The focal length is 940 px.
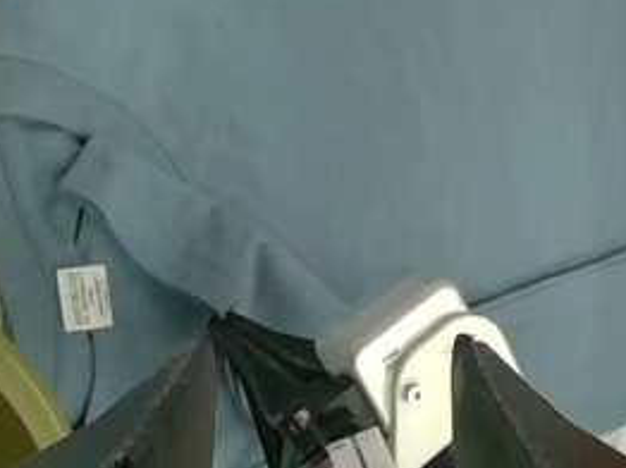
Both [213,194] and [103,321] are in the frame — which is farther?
[213,194]

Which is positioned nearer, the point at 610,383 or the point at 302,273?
the point at 302,273

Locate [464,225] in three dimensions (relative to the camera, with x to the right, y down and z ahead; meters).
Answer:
(0.093, -0.005, 0.574)

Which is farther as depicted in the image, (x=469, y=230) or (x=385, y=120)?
(x=469, y=230)

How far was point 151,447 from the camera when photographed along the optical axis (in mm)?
99

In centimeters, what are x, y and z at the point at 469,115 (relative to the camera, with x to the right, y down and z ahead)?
(9.6, -7.2, 57.4)

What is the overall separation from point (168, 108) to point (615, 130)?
40.6 cm

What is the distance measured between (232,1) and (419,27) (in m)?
0.137

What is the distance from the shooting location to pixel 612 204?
2.302 ft

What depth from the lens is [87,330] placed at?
0.393m

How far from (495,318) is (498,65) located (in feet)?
0.529

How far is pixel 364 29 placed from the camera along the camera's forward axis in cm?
50.7

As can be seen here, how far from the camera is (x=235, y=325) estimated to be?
40.7 centimetres

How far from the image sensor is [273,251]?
462mm

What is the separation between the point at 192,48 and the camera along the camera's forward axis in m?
0.428

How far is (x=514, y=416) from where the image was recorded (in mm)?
107

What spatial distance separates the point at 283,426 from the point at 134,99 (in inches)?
6.39

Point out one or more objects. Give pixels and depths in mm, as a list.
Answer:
- blue-grey shirt [350, 48]: 499 mm
